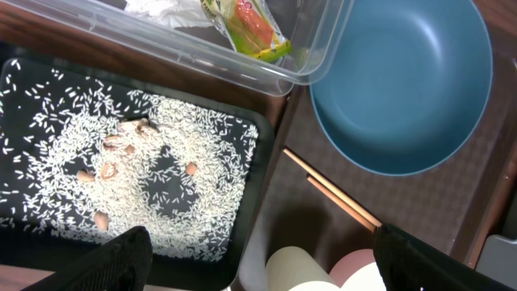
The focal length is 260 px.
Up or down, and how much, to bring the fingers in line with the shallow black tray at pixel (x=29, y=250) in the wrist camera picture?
down 131 mm
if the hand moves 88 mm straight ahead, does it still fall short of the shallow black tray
yep
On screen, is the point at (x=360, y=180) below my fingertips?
nope
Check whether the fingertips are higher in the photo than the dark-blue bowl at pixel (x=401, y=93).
nope
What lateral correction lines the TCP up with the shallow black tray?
left 224 mm
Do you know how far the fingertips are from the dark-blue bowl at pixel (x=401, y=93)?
290 mm
